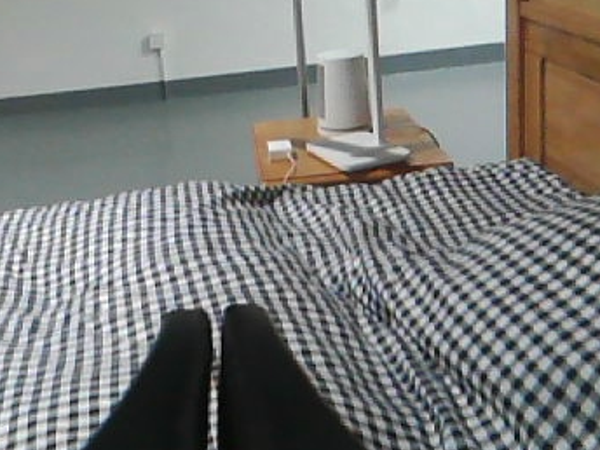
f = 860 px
<question>Next: pixel <424, 239> or pixel <337, 422>, which is closer to the camera?
[A] pixel <424, 239>
[B] pixel <337, 422></question>
<answer>[B] pixel <337, 422></answer>
<question>Need the farther of pixel <260, 295> and pixel <377, 224> from the camera.
[A] pixel <260, 295>
[B] pixel <377, 224></question>
<answer>[B] pixel <377, 224></answer>
<question>how far is it pixel <377, 224> to pixel <283, 290>
[A] 12.8 inches
[B] 6.6 inches</question>
<answer>[A] 12.8 inches</answer>
